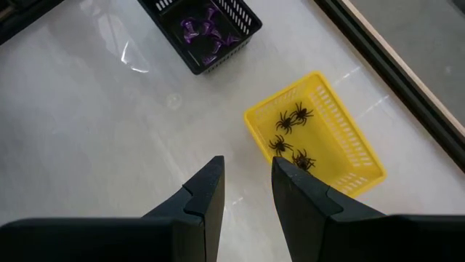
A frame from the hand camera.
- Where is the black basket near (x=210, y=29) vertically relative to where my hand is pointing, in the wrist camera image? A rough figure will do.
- 3 in up.
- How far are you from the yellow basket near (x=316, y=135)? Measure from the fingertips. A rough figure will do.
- 10 in.
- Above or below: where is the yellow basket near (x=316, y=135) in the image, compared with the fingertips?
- Above.
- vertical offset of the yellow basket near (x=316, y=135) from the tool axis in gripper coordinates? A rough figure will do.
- 3 in down.
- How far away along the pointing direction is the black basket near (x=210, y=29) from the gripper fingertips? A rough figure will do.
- 12 in.
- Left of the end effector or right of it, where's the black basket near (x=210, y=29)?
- Left.
